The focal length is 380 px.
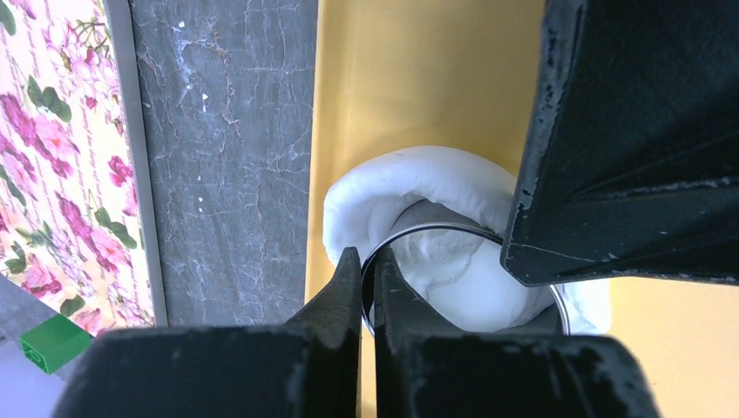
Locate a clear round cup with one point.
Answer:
[436,223]

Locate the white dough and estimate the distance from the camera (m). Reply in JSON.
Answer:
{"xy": [410, 178], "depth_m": 0.121}

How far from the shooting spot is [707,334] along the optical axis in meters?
0.128

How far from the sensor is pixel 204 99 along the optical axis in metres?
0.178

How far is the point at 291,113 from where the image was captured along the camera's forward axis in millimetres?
161

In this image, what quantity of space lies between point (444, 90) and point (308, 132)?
0.063 metres

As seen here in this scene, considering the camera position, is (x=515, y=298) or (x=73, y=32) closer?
(x=515, y=298)

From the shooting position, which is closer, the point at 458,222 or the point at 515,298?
the point at 458,222

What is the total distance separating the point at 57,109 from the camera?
8.75 inches

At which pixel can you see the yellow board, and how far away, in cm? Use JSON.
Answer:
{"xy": [418, 70], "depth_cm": 13.0}

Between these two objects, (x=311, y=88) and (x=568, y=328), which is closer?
(x=568, y=328)

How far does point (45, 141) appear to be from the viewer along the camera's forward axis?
24.1 centimetres

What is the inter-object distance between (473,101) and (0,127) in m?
0.321

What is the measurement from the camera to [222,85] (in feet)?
0.558

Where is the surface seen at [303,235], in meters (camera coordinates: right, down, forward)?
(-0.036, 0.013, 0.189)

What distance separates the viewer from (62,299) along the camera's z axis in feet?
1.103

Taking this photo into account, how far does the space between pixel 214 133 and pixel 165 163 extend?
1.88 inches

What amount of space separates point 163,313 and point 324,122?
22.3 cm

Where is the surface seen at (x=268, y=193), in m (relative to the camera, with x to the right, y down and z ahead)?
(-0.053, -0.008, 0.187)

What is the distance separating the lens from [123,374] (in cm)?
3.1
